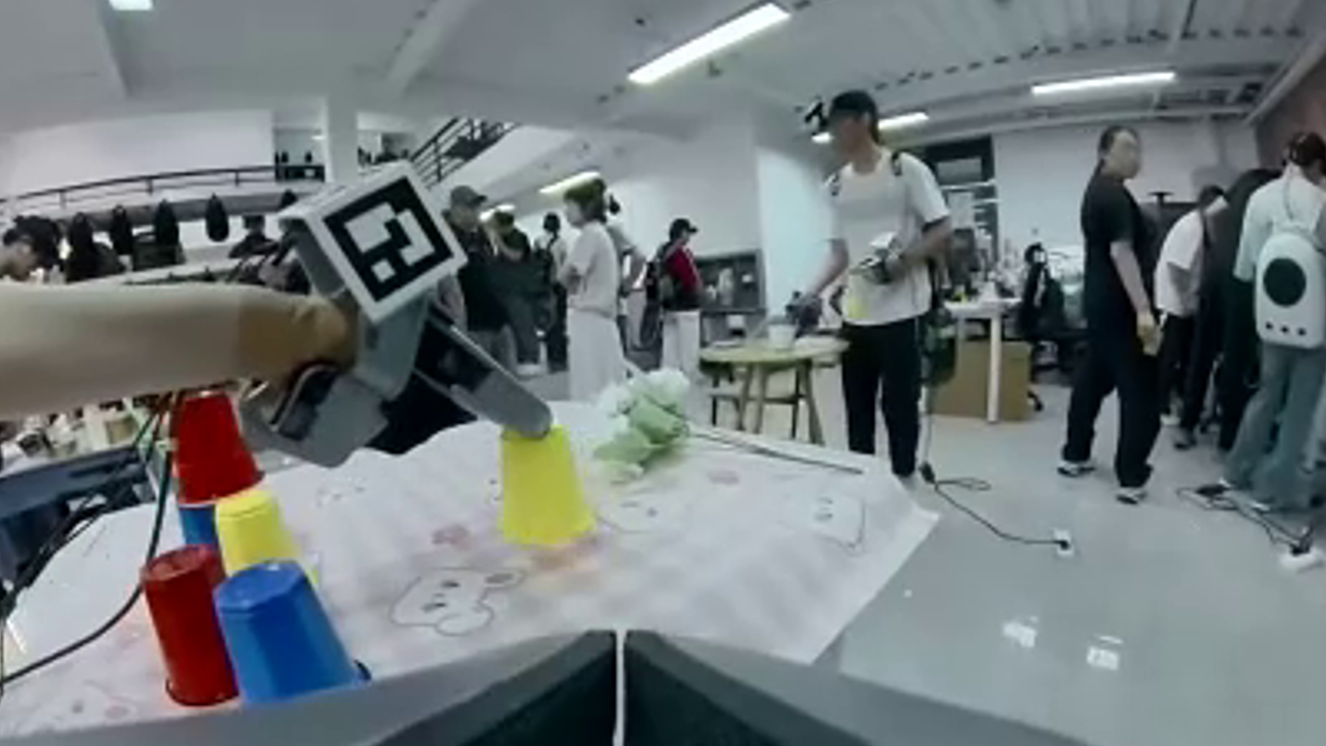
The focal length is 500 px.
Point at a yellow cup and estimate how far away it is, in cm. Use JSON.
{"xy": [548, 508], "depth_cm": 32.8}
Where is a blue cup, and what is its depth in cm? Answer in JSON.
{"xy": [283, 644], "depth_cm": 19.0}
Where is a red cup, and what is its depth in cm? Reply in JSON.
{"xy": [187, 575], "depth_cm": 21.3}
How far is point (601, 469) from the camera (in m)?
0.544
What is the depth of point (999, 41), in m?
3.006
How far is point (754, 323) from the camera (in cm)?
478.2
